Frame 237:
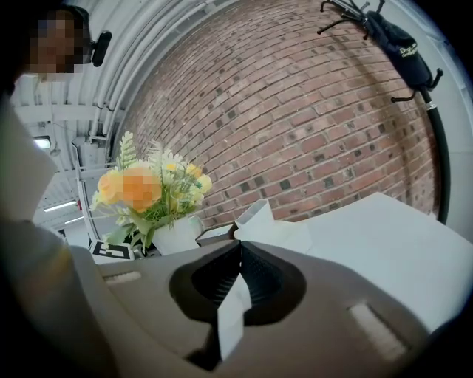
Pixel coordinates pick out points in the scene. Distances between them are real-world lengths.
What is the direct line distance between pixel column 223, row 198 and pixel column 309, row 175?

44 centimetres

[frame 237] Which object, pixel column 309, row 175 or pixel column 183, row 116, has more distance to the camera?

pixel column 183, row 116

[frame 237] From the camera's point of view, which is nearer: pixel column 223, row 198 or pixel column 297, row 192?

pixel column 297, row 192

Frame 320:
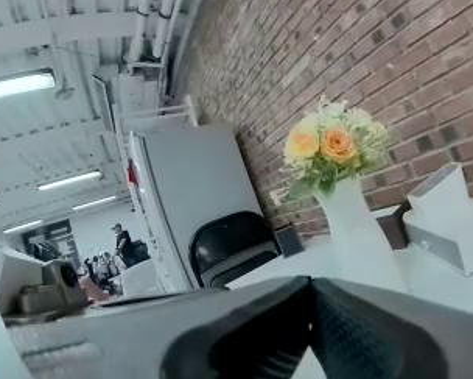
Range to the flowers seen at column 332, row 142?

25 centimetres

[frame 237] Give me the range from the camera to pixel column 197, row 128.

60 centimetres

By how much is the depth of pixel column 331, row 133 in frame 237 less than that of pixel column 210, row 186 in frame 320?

93 centimetres

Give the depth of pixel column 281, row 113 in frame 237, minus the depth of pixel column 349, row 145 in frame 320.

18 centimetres

